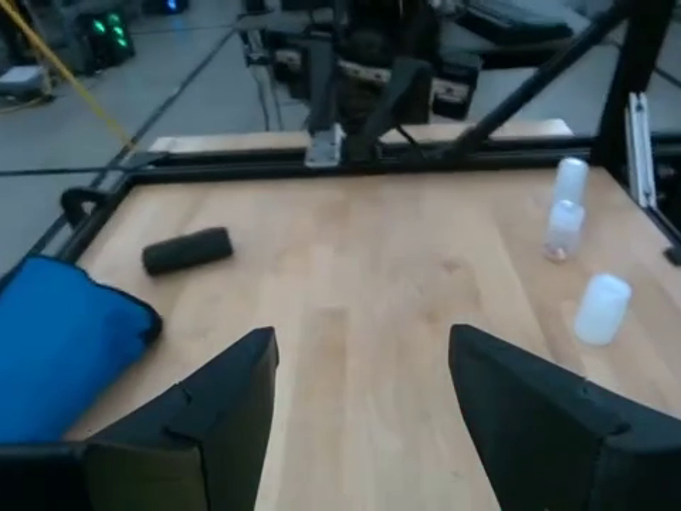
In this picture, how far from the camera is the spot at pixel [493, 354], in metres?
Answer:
0.087
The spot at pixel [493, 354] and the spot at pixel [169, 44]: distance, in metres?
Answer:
5.756
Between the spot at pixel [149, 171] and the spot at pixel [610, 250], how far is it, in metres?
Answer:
0.668
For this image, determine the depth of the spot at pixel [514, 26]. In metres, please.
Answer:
0.982
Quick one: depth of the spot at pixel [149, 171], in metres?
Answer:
0.737
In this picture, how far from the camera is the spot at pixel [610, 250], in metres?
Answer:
0.545
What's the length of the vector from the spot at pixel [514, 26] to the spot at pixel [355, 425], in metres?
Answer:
0.934
